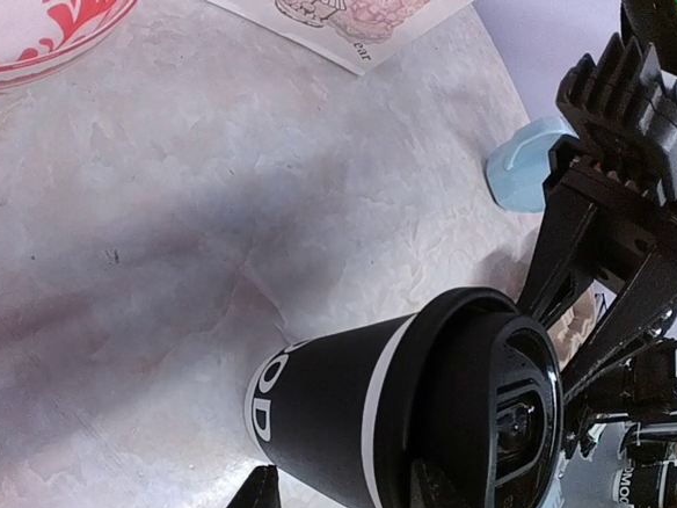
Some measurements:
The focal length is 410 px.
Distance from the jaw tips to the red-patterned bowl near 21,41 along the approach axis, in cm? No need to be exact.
9 cm.
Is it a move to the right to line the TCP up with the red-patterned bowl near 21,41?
No.
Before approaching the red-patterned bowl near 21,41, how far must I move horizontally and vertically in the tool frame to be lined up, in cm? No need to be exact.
Left 14 cm / up 13 cm.
